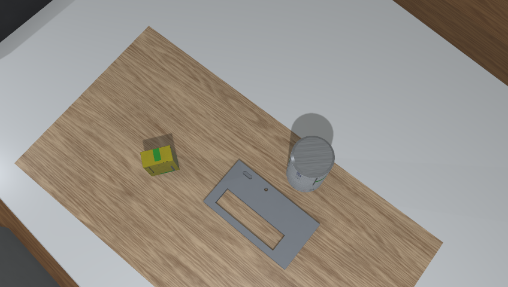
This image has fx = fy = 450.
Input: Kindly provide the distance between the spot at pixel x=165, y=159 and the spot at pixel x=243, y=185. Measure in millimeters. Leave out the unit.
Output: 142
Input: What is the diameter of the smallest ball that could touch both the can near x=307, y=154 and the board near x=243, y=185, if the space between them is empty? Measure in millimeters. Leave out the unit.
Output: 22
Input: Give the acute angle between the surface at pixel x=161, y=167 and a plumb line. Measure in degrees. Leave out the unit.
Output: 0
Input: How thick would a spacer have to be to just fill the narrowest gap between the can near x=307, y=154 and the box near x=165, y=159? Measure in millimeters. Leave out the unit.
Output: 188
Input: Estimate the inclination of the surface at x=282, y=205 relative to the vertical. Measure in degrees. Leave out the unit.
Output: 90
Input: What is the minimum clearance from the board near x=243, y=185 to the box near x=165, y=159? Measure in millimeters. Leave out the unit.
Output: 71
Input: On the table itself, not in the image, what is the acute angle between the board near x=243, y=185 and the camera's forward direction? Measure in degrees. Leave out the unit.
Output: 49
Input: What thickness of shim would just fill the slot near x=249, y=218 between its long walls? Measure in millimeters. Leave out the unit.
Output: 32
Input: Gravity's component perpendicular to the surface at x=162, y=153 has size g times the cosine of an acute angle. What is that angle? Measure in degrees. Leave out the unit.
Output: 0
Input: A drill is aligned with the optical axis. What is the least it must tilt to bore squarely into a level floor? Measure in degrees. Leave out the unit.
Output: 17
